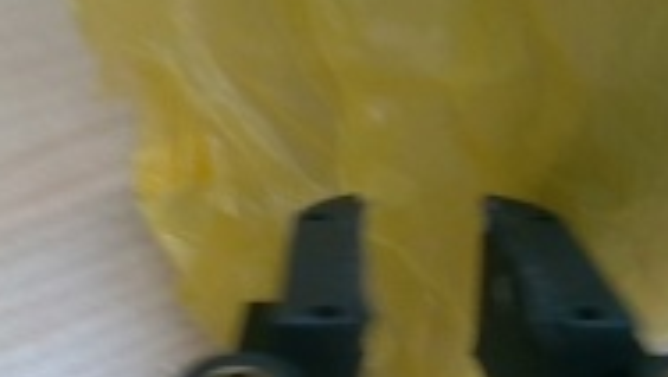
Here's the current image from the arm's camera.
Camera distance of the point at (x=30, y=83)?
21.9 centimeters

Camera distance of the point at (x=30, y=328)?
17.1 centimeters

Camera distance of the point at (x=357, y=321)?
7.7 centimeters

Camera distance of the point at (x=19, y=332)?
17.0 centimeters

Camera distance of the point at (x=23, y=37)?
23.0 centimeters

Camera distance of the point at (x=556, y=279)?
8.3 centimeters

